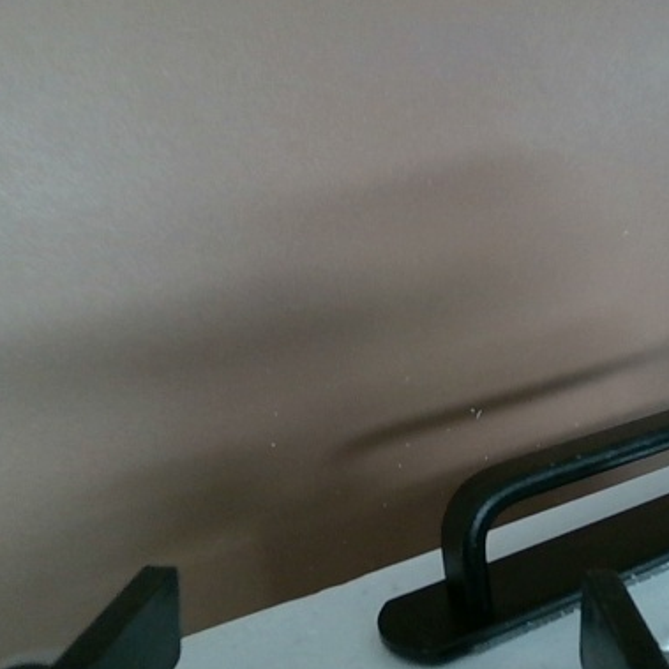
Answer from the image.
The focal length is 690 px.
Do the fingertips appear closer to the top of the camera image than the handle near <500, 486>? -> no
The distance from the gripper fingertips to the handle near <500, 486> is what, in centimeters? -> 4.6
